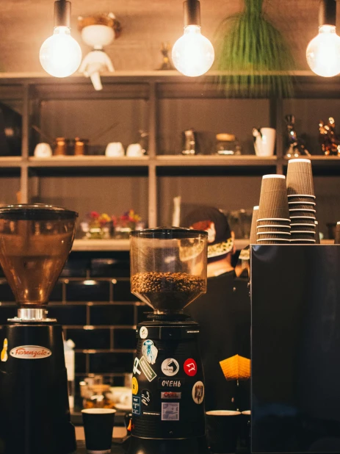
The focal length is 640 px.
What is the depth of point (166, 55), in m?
3.19
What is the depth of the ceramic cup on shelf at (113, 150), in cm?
317.0
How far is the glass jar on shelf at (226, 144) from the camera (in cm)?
316.2
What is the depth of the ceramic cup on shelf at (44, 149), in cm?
317.4
